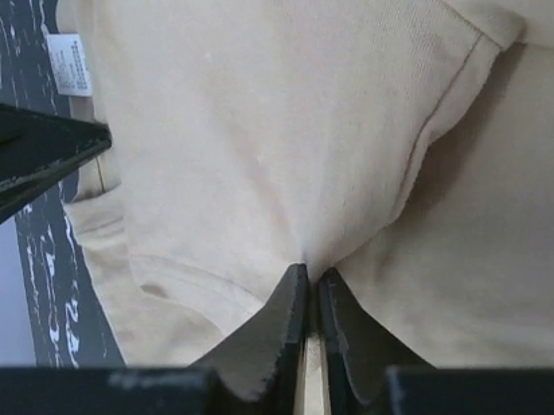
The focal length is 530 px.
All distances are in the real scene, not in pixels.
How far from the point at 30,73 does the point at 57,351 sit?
231 millimetres

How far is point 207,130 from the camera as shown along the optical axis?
206mm

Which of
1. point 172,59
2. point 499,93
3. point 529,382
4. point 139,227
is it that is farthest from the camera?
point 139,227

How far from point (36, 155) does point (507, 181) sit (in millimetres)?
215

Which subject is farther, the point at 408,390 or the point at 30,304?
the point at 30,304

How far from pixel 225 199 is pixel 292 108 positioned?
0.056m

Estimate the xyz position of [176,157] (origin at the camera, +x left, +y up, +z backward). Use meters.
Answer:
(0.042, 0.021, -0.227)

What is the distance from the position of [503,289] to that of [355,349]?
0.062 m

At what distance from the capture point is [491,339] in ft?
0.442

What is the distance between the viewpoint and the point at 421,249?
14.7 cm

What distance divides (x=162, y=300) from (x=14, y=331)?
34.2 centimetres

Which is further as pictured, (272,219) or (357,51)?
(272,219)

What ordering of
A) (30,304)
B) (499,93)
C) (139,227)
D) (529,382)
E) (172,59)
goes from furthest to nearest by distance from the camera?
(30,304) > (139,227) > (172,59) > (499,93) > (529,382)

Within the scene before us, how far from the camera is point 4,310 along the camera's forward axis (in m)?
0.524

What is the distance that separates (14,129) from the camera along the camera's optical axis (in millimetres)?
255

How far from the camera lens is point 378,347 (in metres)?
0.087

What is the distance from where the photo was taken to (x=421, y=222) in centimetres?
14.5

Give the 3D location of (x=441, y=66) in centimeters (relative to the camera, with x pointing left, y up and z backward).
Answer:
(-4.0, 3.4, -12.4)

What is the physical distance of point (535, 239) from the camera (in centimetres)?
12.0

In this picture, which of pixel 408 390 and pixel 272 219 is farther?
pixel 272 219

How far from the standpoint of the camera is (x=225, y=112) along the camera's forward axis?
196 mm

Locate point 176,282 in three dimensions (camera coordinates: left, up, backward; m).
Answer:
(0.046, -0.035, -0.250)
